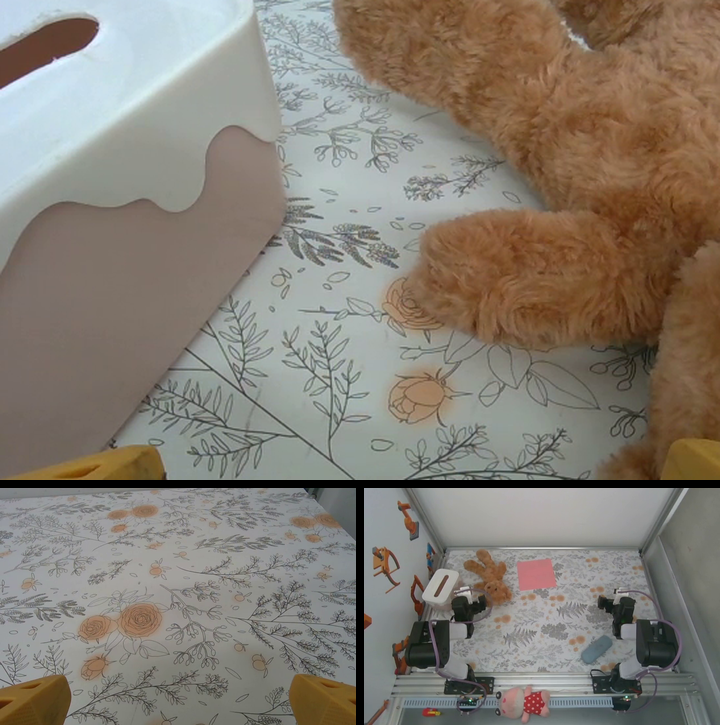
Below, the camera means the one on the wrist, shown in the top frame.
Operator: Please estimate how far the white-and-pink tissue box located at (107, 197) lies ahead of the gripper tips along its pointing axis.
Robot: 5.0cm
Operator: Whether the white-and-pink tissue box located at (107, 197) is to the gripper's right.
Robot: no
